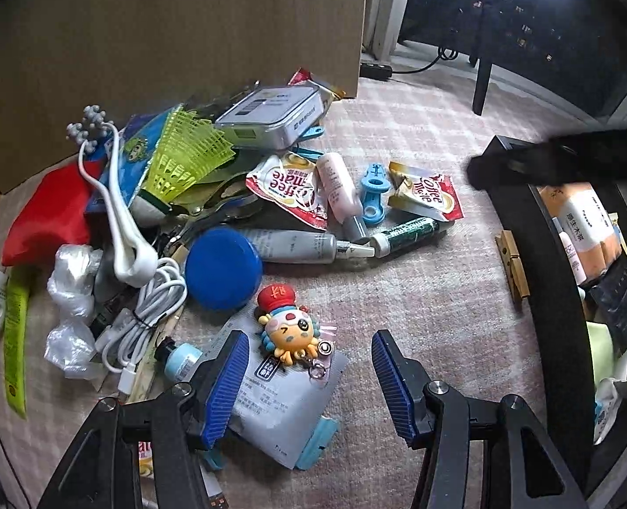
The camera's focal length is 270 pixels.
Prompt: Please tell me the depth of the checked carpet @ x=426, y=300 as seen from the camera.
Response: 170 millimetres

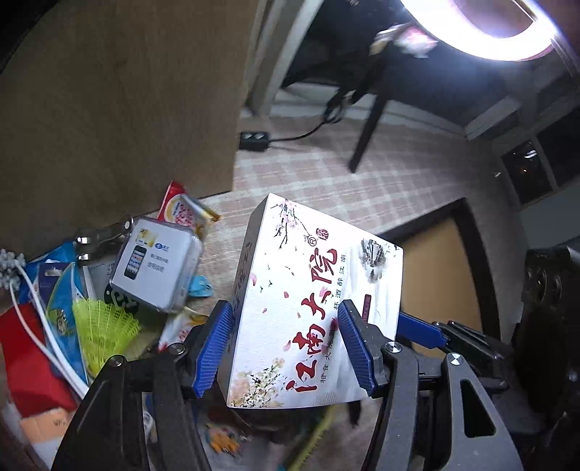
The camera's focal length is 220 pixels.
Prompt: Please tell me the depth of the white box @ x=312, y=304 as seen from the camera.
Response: 108 millimetres

